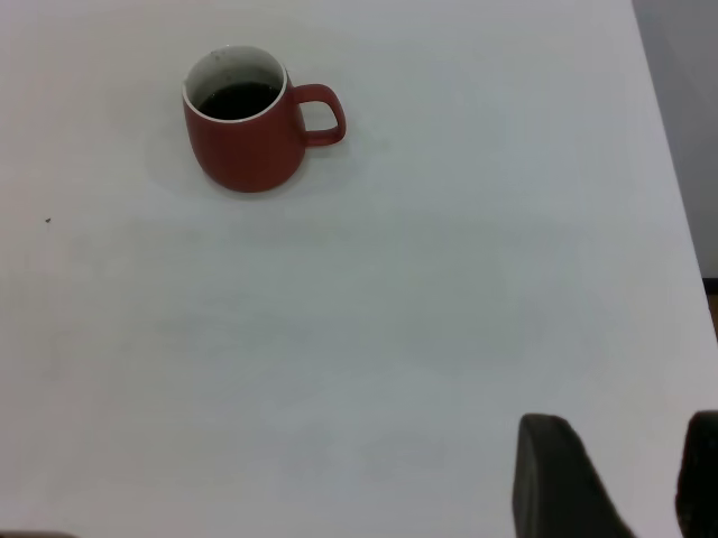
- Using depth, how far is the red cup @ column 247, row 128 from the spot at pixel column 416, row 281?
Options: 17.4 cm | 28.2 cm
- 17.4 cm
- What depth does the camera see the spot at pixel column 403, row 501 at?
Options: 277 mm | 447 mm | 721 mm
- 447 mm
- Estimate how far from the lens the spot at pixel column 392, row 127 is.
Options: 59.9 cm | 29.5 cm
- 59.9 cm
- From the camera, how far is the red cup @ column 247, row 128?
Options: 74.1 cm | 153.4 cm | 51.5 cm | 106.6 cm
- 51.5 cm
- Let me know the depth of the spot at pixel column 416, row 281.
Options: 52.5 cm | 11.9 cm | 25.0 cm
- 52.5 cm
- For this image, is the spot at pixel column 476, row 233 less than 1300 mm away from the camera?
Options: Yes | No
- Yes
